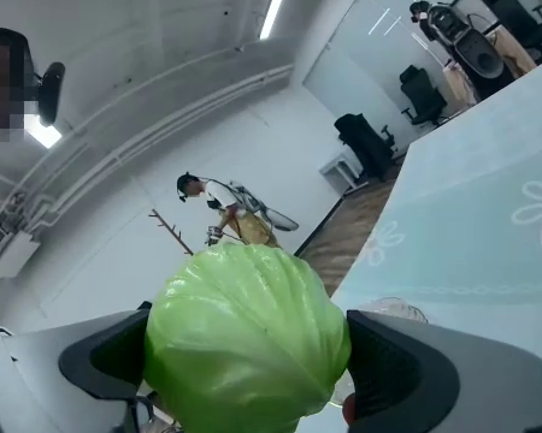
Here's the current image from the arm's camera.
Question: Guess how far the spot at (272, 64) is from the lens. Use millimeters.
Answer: 3291 millimeters from the camera.

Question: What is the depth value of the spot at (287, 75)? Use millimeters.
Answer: Its depth is about 3388 millimeters.

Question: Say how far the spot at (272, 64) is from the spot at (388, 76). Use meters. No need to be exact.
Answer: About 2.29 meters, straight-line.

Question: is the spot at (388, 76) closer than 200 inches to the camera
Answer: Yes

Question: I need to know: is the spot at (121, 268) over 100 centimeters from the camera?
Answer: Yes

